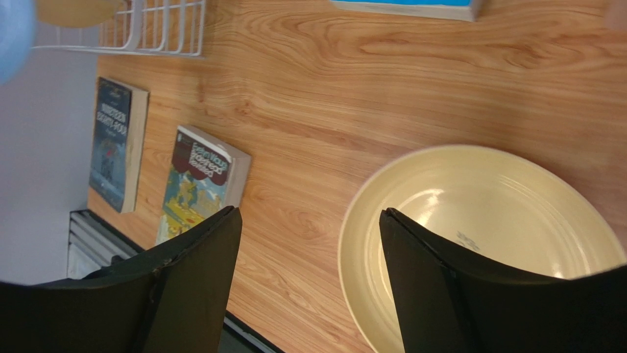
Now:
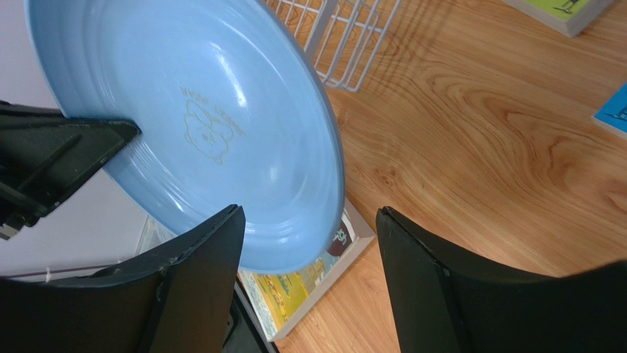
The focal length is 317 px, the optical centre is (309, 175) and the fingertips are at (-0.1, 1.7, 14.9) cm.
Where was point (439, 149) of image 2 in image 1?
[268, 70]
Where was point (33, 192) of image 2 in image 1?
out of view
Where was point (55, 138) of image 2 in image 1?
out of view
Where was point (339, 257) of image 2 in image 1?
[226, 183]
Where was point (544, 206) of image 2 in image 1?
[337, 73]
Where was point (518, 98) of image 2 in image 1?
[299, 13]
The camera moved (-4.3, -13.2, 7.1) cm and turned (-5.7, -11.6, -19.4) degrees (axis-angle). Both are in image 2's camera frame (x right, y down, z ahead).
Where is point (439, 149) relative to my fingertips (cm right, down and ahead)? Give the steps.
Same point in image 1: (268, 70)
Lens distortion: small
With the camera's turn undone = (268, 70) rotated by (5.7, 11.6, 19.4) degrees = (375, 36)
Shift in y = 36 - 149 = -113 px
Pixels from centre = 36 - 175 = -139 px
Depth = (focal length * move down - pixels from centre * move ahead) / shift = (317 * (-13.2) - (-139) * 7.1) / (-113) = (-4184.4 - (-986.9)) / (-113) = -3197.5 / (-113) = 28.3 cm
Right of the camera = (x - centre x) * depth / focal length = (439 - 309) * 28.3 / 317 = 11.6 cm
Down from the camera = (y - centre y) * depth / focal length = (149 - 175) * 28.3 / 317 = -2.3 cm
Offset = (right, down, depth) - fingertips = (11.6, -2.3, 28.3) - (-0.1, 1.7, 14.9) = (11.7, -4.0, 13.4) cm
If I closed now, would that point be between the fingertips? no
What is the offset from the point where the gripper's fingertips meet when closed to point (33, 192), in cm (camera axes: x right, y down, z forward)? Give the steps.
Same point in image 1: out of view, so can't triangulate
Estimated depth ≈ 20.4 cm
Right of the camera ≈ -18.0 cm
Down from the camera ≈ 1.1 cm
Offset = (right, down, depth) - fingertips = (-18.0, 1.1, 20.4) - (-0.1, 1.7, 14.9) = (-17.9, -0.6, 5.5) cm
If I closed now, would that point be between the fingertips? no
